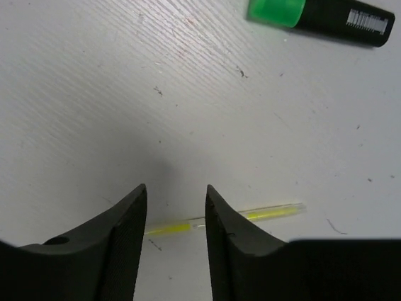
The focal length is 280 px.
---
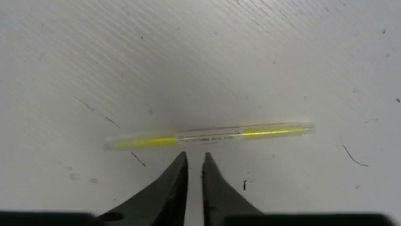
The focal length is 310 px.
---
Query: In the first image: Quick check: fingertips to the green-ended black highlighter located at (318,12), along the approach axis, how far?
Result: The gripper's remaining advance to be level with the green-ended black highlighter located at (318,12) is 0.11 m.
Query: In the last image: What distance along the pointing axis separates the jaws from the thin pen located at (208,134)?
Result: Projected onto the approach axis, the distance from the fingertips to the thin pen located at (208,134) comes to 0.06 m.
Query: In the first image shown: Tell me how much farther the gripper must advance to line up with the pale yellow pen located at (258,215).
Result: Ignoring sideways offset, the pale yellow pen located at (258,215) is ahead of the fingertips along the approach axis by 0.03 m.
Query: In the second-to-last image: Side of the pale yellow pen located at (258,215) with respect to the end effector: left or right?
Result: Aligning the TCP with the pale yellow pen located at (258,215) requires a shift to the right.
